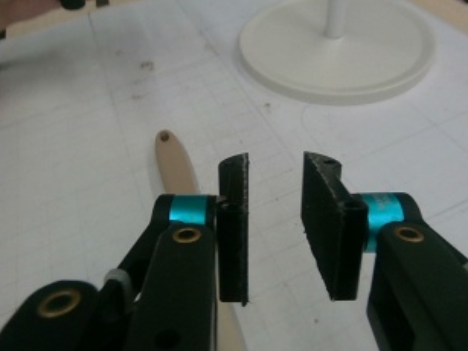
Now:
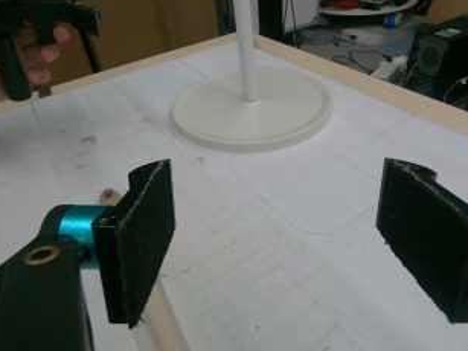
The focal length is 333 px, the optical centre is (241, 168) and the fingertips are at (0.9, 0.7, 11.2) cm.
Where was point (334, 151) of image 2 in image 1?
[430, 116]
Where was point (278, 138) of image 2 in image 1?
[362, 91]
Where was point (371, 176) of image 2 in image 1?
out of view
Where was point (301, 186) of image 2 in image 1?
[383, 157]
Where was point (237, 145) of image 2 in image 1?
[311, 94]
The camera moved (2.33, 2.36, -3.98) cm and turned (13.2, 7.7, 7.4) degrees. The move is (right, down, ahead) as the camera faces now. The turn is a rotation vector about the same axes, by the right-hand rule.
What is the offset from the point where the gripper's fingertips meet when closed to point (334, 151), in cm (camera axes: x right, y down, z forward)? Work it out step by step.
Same point in image 1: (430, 116)
Lens distortion: small
With the camera's turn undone = (430, 116) rotated by (-13.2, -7.7, -7.4) degrees = (370, 175)
Parallax in x = 370 - 334 = 36 px
Pixels from centre = 370 - 241 = 129 px
Depth = (focal length · move right - pixels from centre · move ahead) / parallax = (333 · 2.33 - 129 · (-3.98)) / 36 = (775.89 - (-513.42)) / 36 = 1289.31 / 36 = 35.8 cm
Right of the camera = (x - centre x) · depth / focal length = (334 - 241) · 35.8 / 333 = 10.0 cm
Down from the camera = (y - centre y) · depth / focal length = (151 - 168) · 35.8 / 333 = -1.8 cm
Offset = (right, down, depth) - fingertips = (10.0, -1.8, 35.8) - (0.9, 0.7, 11.2) = (9.1, -2.5, 24.6) cm
Between the fingers? no
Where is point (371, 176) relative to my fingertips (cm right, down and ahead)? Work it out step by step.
Same point in image 1: out of view, so can't triangulate
Depth ≈ 31.7 cm
Right of the camera = (x - centre x) · depth / focal length = (371 - 241) · 31.7 / 333 = 12.4 cm
Down from the camera = (y - centre y) · depth / focal length = (176 - 168) · 31.7 / 333 = 0.8 cm
Offset = (right, down, depth) - fingertips = (12.4, 0.8, 31.7) - (0.9, 0.7, 11.2) = (11.5, 0.1, 20.5) cm
Between the fingers? no
